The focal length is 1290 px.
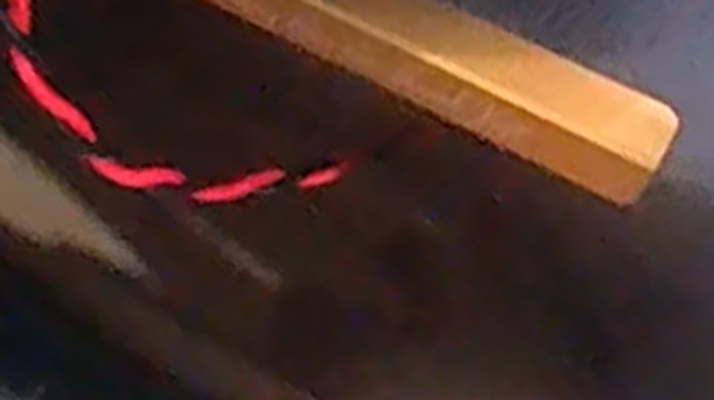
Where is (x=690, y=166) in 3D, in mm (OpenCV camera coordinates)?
(43, -4, 173)

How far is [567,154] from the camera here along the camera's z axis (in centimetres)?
17.6

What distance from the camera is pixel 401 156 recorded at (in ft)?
1.42

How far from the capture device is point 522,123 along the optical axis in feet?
0.58

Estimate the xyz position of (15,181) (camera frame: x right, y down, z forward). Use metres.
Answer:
(-0.111, -0.006, 0.414)

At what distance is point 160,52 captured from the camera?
0.39m

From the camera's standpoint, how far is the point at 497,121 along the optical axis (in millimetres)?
178

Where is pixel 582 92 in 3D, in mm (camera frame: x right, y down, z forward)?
(29, -14, 176)

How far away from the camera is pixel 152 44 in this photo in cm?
38.9

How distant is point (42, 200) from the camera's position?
0.42m

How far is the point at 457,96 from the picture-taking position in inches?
7.01

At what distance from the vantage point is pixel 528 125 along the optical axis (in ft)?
0.58
